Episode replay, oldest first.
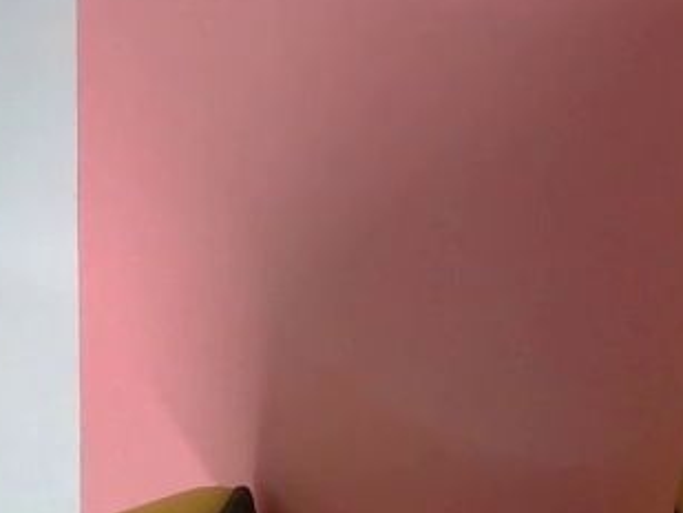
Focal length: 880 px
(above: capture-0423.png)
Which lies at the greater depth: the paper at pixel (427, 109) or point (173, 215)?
point (173, 215)
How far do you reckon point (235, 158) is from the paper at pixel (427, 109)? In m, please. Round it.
0.03
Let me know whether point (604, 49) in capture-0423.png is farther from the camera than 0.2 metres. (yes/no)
No.
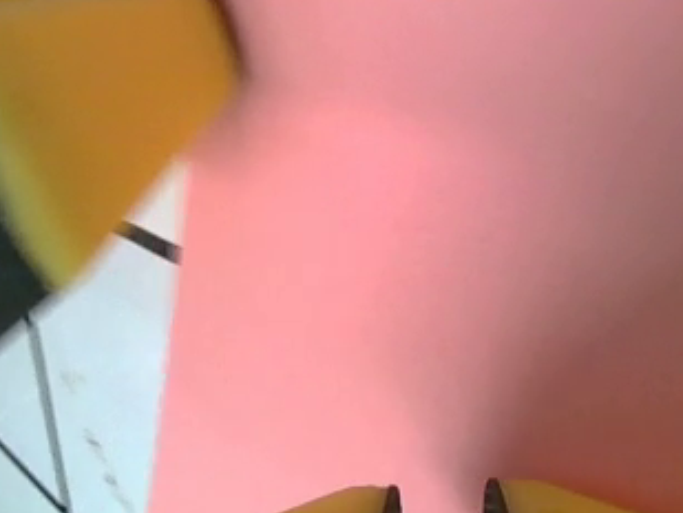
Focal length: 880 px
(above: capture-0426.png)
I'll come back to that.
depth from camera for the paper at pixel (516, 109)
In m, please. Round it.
0.09
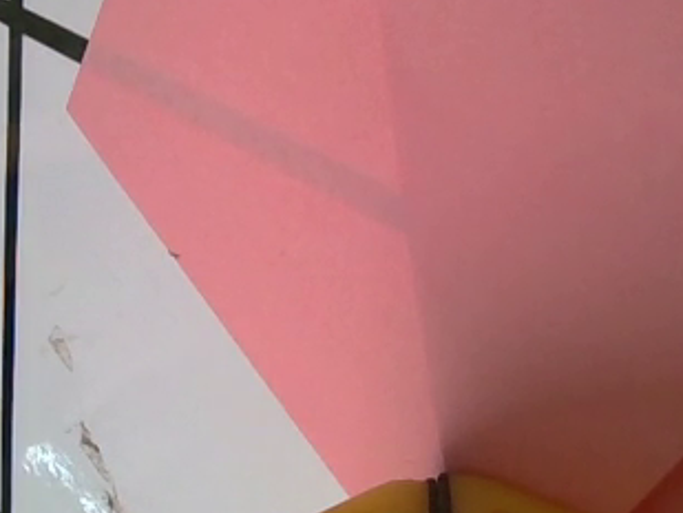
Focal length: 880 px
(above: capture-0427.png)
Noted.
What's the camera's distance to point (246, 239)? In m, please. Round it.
0.11
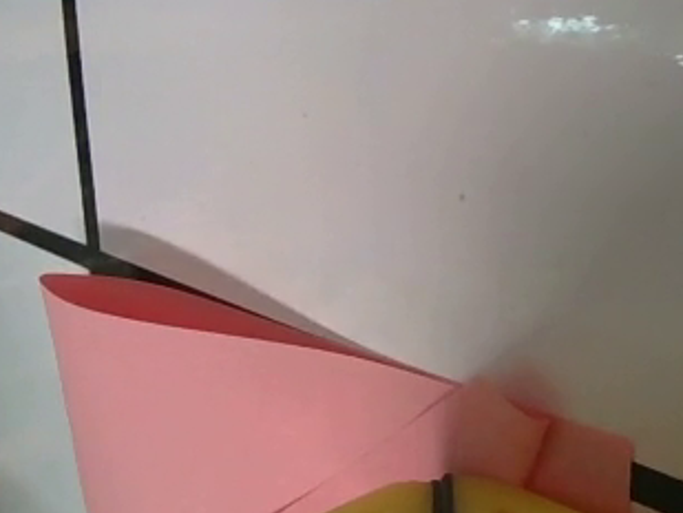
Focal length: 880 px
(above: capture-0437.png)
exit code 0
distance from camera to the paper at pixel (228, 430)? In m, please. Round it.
0.12
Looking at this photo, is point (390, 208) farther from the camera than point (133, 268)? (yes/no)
No.
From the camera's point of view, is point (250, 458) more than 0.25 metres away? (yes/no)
No.
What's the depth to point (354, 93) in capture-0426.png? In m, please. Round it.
0.11
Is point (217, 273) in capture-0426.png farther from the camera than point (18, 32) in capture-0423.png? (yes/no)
Yes.
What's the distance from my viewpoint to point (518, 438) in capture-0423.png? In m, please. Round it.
0.09
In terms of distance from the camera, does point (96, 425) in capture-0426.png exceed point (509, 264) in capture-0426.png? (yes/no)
Yes.
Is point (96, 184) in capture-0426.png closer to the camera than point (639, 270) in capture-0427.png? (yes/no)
No.
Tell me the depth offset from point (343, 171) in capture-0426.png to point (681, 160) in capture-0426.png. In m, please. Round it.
-0.04
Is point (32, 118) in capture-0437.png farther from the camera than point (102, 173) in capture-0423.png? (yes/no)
Yes.
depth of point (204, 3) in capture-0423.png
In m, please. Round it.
0.10
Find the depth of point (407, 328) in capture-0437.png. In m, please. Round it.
0.09
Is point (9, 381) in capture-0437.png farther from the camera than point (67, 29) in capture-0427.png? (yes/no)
Yes.
